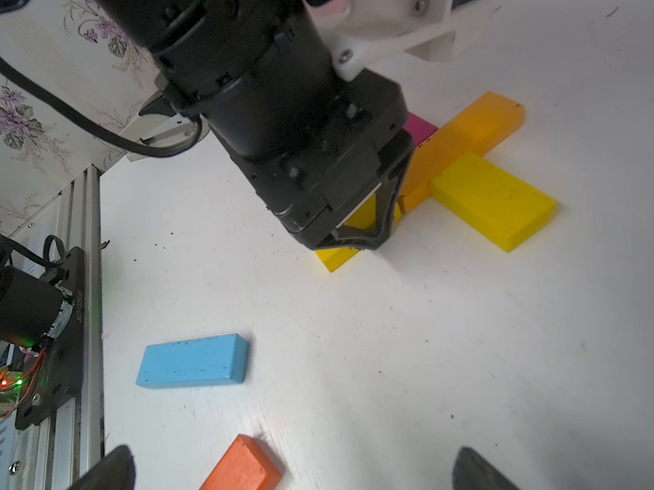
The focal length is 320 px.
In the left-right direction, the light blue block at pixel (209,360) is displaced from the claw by 5.2 centimeters to the left.
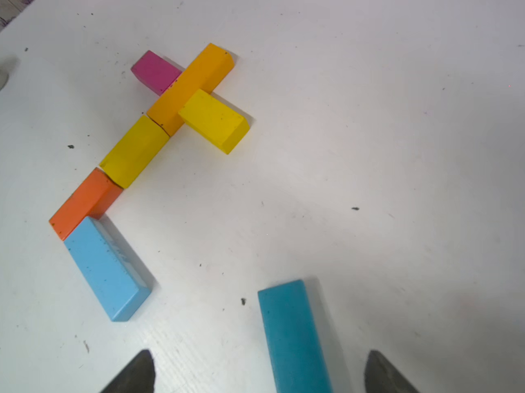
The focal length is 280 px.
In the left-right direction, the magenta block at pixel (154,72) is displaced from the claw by 10.2 centimeters to the left.
